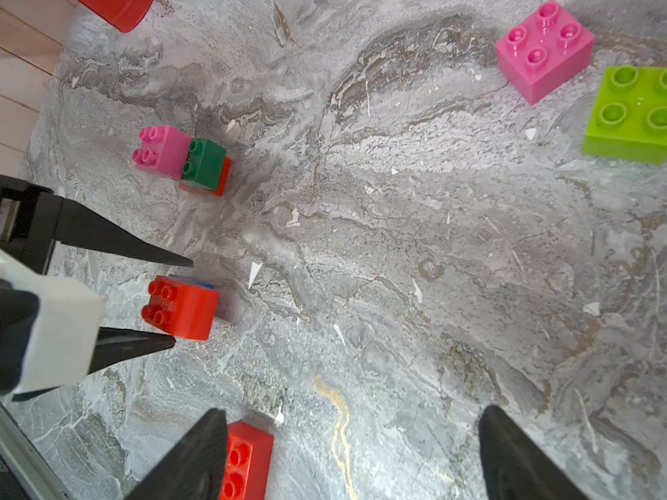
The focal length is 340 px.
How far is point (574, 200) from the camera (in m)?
0.165
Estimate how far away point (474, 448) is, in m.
0.163
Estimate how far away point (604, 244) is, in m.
0.155
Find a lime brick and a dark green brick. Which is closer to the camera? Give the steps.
Lime brick: pixel (637, 114), depth ≈ 14.3 cm
Dark green brick: pixel (204, 161), depth ≈ 25.4 cm
Comparison: 14.3 < 25.4
Closer: lime brick
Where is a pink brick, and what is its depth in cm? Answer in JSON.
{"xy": [158, 148], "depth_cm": 24.5}
